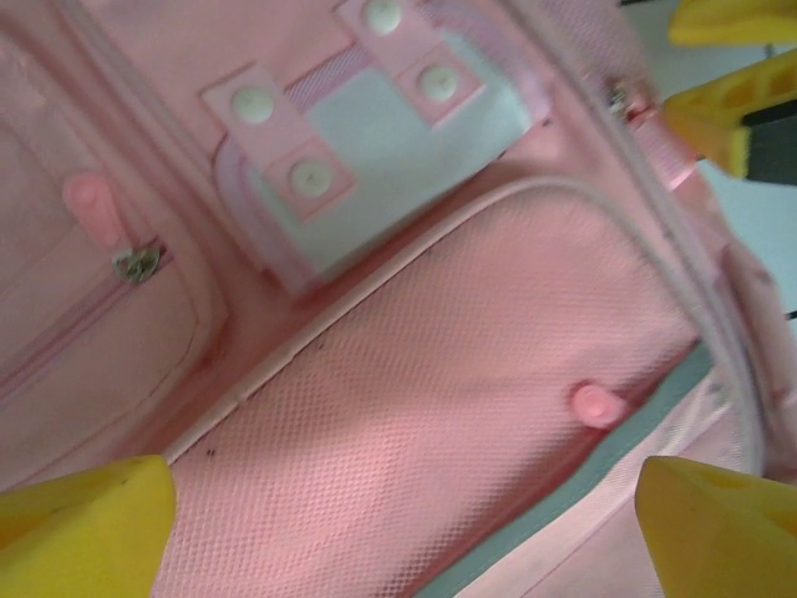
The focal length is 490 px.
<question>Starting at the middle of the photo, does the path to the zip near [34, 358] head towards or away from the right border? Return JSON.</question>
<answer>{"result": "away from"}</answer>
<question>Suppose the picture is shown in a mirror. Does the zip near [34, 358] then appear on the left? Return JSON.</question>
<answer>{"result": "no"}</answer>
